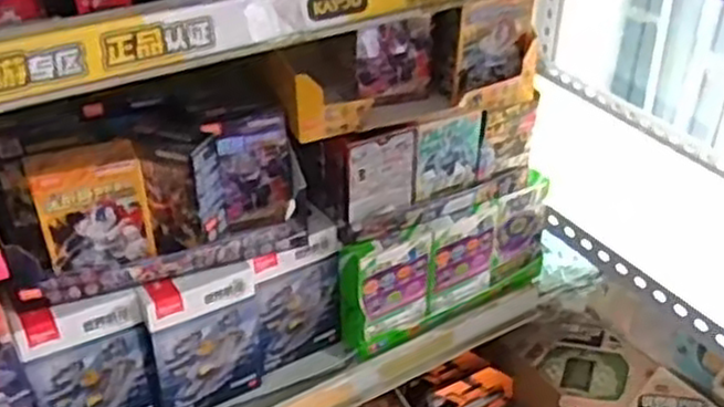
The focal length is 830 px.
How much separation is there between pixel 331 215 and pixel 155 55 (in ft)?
0.907

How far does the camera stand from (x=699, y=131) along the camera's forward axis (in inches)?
47.63

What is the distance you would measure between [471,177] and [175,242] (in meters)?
0.283

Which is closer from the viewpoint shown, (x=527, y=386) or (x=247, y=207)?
(x=247, y=207)

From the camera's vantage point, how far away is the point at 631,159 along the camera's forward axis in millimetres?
1102

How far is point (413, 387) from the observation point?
3.181ft

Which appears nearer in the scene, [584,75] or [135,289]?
[135,289]

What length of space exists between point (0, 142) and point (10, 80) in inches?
6.98

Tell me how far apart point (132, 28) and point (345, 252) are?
1.034 feet

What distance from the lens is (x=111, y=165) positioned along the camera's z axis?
0.617m

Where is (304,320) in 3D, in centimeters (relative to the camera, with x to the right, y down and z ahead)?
(-5.2, 11.1, 78.2)

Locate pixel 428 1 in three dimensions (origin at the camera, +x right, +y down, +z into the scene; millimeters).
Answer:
(50, -145, 613)

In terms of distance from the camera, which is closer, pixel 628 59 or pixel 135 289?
pixel 135 289

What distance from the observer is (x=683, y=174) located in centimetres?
103.3

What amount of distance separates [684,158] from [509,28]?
43.0 cm

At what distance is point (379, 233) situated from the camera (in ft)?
2.483

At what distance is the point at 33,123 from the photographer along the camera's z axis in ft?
2.212

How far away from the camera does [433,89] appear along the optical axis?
0.752 meters

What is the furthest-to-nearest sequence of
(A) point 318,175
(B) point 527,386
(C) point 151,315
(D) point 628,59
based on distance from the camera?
1. (D) point 628,59
2. (B) point 527,386
3. (A) point 318,175
4. (C) point 151,315

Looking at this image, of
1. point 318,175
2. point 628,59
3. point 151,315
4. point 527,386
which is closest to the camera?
point 151,315

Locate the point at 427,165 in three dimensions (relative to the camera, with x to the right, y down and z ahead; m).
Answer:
(0.061, -0.033, 0.753)

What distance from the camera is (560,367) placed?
41.51 inches

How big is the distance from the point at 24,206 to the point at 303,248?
222 mm
